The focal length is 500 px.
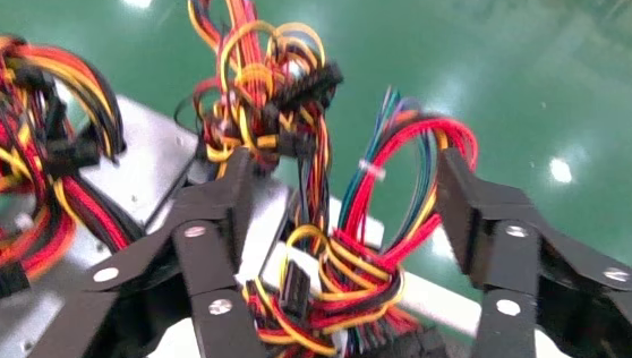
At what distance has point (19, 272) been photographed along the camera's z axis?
0.183m

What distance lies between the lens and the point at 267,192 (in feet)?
1.014

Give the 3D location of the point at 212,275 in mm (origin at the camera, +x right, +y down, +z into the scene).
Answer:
(-21, 19, 99)

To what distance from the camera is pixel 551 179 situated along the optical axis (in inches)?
93.90

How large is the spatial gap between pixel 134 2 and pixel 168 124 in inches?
71.77

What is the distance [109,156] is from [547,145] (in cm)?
263.1

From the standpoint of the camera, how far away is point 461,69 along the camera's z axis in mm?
2697

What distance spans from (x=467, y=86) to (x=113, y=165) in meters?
2.558

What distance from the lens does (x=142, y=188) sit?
27.1 cm

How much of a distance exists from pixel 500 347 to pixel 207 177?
0.752 ft

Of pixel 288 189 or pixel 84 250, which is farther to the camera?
pixel 288 189

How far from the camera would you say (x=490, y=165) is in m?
2.288

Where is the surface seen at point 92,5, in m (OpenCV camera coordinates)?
(-0.837, -0.650, 1.800)

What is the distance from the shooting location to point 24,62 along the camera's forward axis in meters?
0.269

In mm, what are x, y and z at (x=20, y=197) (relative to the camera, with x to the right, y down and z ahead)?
(-128, 8, 213)

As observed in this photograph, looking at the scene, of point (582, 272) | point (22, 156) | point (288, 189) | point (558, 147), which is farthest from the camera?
point (558, 147)

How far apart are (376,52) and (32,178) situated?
2.431 metres

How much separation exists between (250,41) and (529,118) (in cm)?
266.0

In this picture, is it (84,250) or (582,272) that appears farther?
(84,250)

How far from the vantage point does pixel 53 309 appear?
216mm

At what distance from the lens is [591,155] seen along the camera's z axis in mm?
2635

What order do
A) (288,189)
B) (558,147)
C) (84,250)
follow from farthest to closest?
(558,147), (288,189), (84,250)
